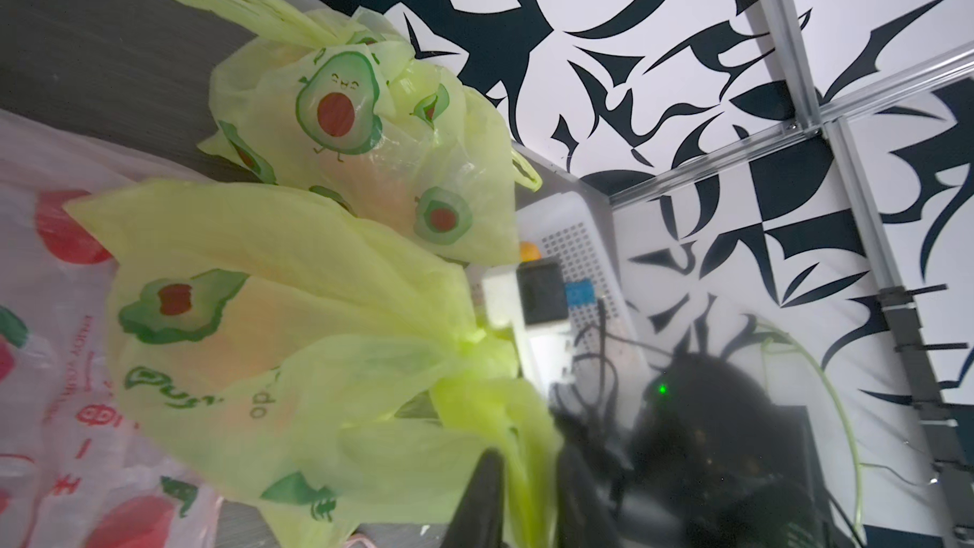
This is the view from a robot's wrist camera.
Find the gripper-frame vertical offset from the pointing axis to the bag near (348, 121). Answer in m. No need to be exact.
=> It's 0.06 meters up.
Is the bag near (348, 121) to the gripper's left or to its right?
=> Should be left.
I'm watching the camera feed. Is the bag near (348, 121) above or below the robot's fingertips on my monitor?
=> In the picture, the bag near (348, 121) is above the robot's fingertips.
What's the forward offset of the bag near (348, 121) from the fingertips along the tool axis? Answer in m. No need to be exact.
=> 0.19 meters more.
